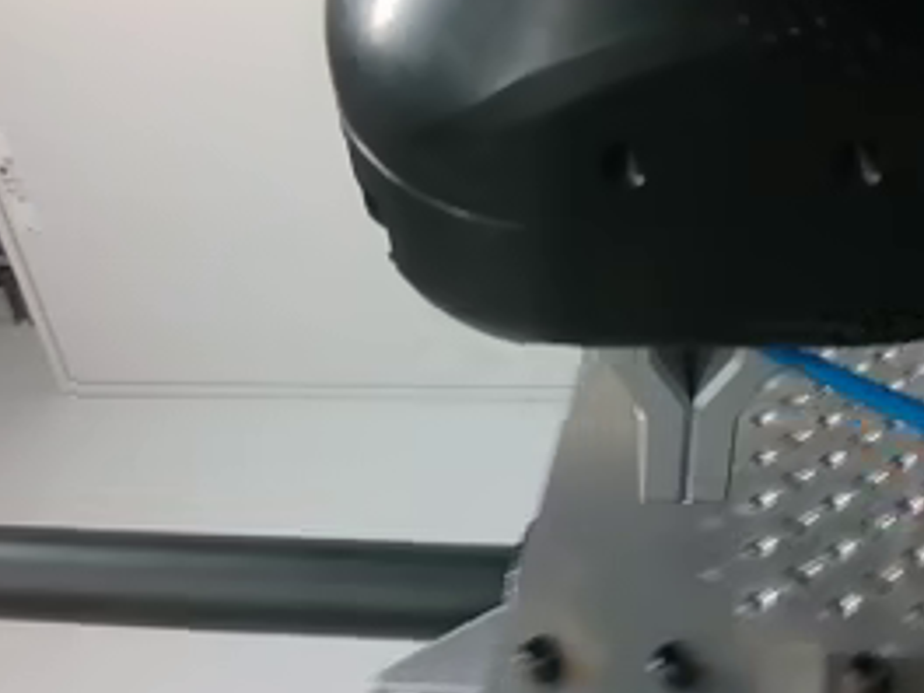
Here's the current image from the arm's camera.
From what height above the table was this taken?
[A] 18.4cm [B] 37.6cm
A
